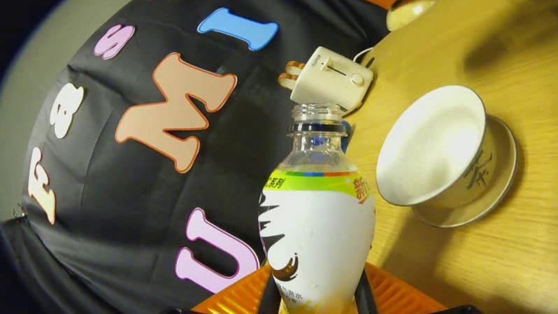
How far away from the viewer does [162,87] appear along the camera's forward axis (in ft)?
1.831

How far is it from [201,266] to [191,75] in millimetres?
605

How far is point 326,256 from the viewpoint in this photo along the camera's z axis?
0.079m

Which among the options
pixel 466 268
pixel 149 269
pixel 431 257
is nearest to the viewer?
pixel 466 268

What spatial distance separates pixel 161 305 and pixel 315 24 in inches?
46.65

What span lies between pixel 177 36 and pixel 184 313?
2.625 ft

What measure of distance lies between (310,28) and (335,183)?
2.568 ft

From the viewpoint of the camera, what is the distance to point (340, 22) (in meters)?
0.668

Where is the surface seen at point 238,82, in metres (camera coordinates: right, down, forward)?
(-0.121, -0.242, 0.603)

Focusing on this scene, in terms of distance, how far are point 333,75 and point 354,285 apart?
0.395 meters

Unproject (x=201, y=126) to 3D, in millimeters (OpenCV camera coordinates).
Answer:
(-208, -94, 568)

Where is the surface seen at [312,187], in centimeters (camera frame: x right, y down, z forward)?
(1.2, 1.3, 8.3)

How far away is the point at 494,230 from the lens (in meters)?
0.074

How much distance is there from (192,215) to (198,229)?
0.042 metres

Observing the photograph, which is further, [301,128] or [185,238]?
[185,238]

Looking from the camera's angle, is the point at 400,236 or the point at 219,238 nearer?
the point at 400,236

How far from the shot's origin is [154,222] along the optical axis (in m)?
0.530

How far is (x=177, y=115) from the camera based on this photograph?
0.558 metres

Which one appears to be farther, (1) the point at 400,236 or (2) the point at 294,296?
(1) the point at 400,236

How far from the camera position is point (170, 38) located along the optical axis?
582 millimetres

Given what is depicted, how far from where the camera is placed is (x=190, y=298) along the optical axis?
0.511m

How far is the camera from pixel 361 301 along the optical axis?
8.0cm

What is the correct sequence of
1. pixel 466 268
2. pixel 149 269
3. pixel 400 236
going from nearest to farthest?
1. pixel 466 268
2. pixel 400 236
3. pixel 149 269
